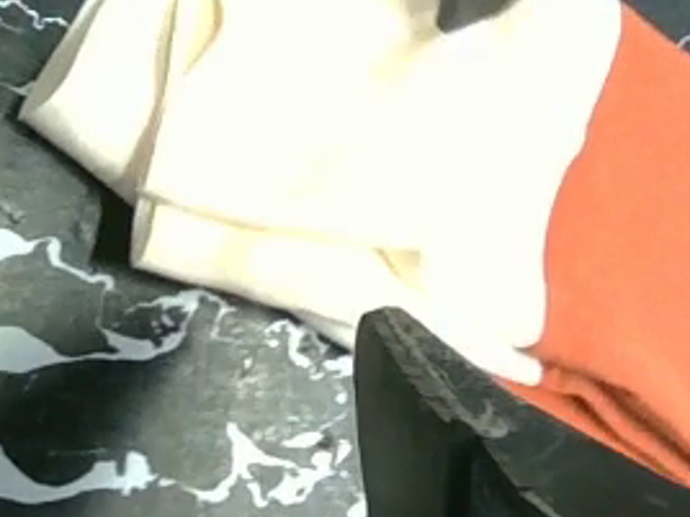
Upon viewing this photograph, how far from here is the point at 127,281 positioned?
0.17 meters

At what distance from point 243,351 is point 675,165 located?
0.311ft

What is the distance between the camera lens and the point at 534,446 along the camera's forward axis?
9.7 centimetres

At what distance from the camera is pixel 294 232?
0.17 m

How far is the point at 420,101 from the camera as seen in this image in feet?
0.57

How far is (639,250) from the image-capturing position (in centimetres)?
21.5

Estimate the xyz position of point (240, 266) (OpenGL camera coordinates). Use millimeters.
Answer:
(-16, -1, -164)

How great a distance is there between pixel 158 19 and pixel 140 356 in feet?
0.17

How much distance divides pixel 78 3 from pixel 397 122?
5.2 cm

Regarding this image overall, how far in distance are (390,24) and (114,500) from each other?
0.08m

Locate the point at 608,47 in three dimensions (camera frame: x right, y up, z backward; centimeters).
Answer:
(4.4, 3.6, -19.3)

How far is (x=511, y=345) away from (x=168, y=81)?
0.07 meters

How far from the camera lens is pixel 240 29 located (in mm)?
159

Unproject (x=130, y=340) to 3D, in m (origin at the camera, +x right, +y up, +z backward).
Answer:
(-0.032, -0.012, -0.166)

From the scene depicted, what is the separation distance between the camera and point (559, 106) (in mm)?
189

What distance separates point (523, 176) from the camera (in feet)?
0.61

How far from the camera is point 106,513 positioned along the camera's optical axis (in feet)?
0.54
